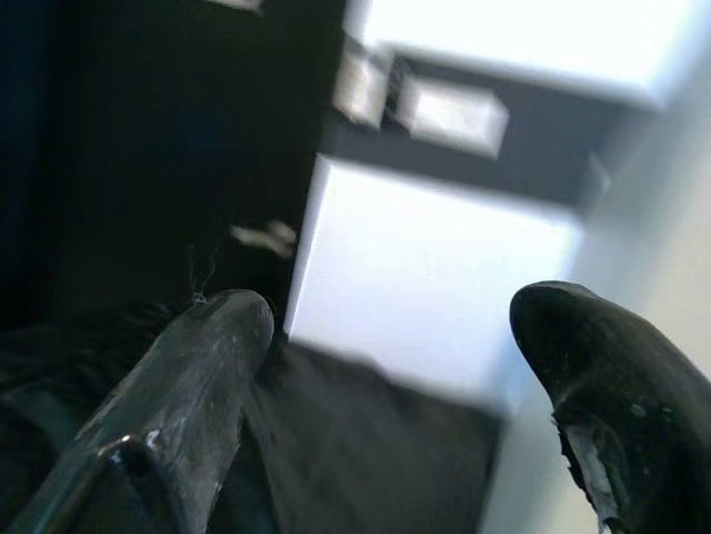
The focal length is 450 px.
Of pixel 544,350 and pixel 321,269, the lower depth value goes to pixel 544,350.
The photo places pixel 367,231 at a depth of 79.9 cm.
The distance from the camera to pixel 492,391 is 74.2 cm.
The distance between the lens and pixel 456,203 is 76.2 cm.
